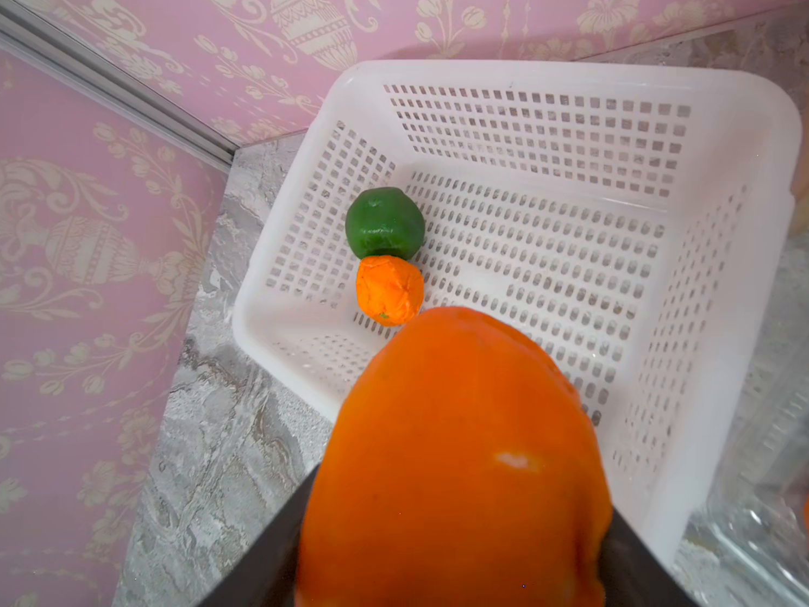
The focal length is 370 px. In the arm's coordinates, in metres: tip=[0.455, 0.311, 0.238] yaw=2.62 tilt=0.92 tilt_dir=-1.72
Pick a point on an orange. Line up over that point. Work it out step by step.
Orange: at (456, 451)
Where the gripper would land: (443, 483)
Gap right in the image ~ 0.016 m
Gap up in the image ~ 0.008 m
Image right, in the arm's axes = (cos(yaw), sin(yaw)) = (cos(2.62), sin(2.62)) = (-0.867, 0.498)
Image up, in the arm's axes = (-sin(yaw), cos(yaw)) = (-0.498, -0.867)
Move = gap right * image right + gap up * image up = 0.016 * (-0.867, 0.498) + 0.008 * (-0.498, -0.867) = (-0.018, 0.001) m
Target = tip + move = (0.455, 0.311) + (-0.018, 0.001) = (0.437, 0.312) m
Length of the move = sqrt((-0.018)**2 + 0.001**2) = 0.018 m
Lined up before the move (within 0.02 m)? 0.018 < 0.02, so yes
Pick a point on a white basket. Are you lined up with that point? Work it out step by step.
White basket: at (541, 73)
Where the gripper would land: (443, 483)
Gap right in the image ~ 0.024 m
Gap up in the image ~ 0.225 m
Image right, in the arm's axes = (cos(yaw), sin(yaw)) = (cos(2.62), sin(2.62)) = (-0.867, 0.498)
Image up, in the arm's axes = (-sin(yaw), cos(yaw)) = (-0.498, -0.867)
Move = gap right * image right + gap up * image up = 0.024 * (-0.867, 0.498) + 0.225 * (-0.498, -0.867) = (-0.133, -0.183) m
Target = tip + move = (0.455, 0.311) + (-0.133, -0.183) = (0.322, 0.128) m
Length of the move = sqrt((-0.133)**2 + (-0.183)**2) = 0.226 m
Lined up (within 0.02 m)? 0.226 >= 0.02, so no
